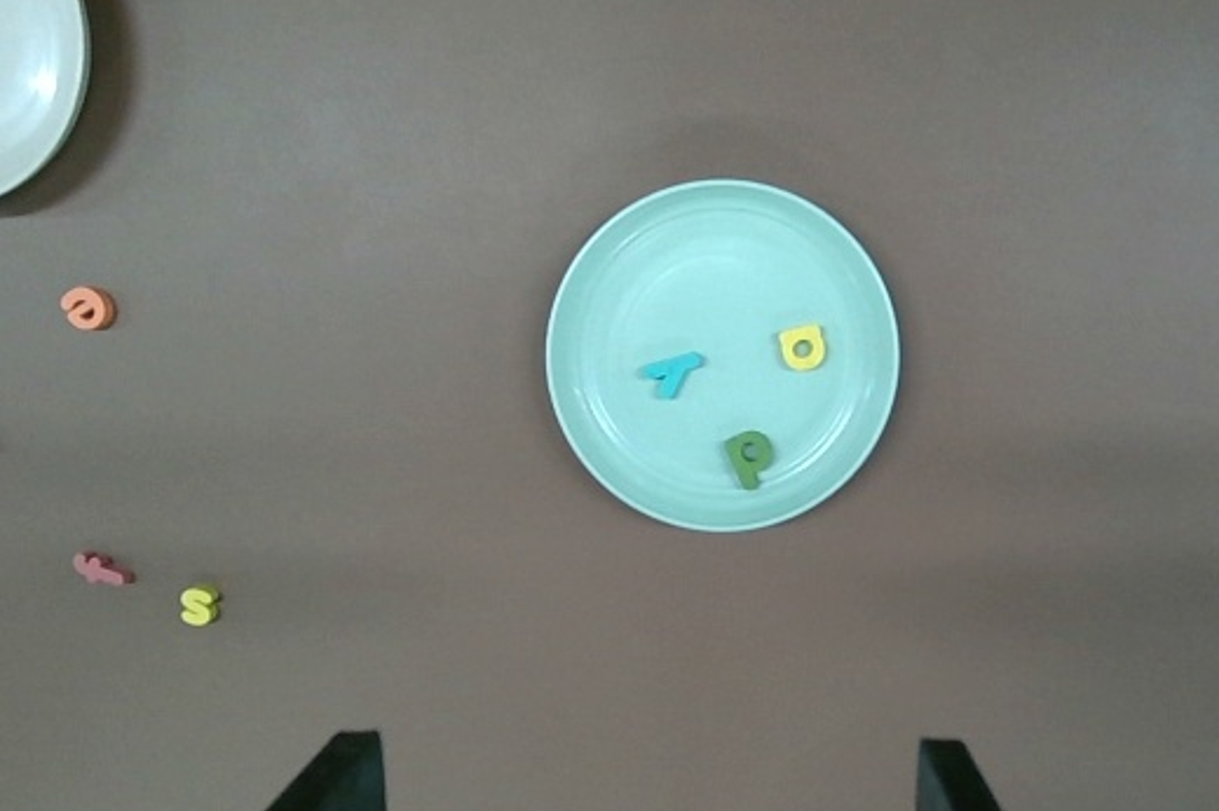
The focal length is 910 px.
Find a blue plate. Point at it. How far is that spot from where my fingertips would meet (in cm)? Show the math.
Where the fingertips would meet: at (658, 758), depth ~ 16.4 cm
Blue plate: at (716, 423), depth ~ 53.7 cm
Ahead = object depth - fingertip depth = 53.7 - 16.4 = 37.3 cm
Right of the fingertips ~ 0.9 cm
Down from the fingertips ~ -6.3 cm
Distance = sqrt(ahead**2 + right**2 + down**2) = sqrt(37.3**2 + 0.9**2 + (-6.3)**2) = 37.8 cm
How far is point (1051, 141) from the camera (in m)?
0.505
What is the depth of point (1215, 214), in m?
0.507
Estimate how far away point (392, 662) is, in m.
0.583
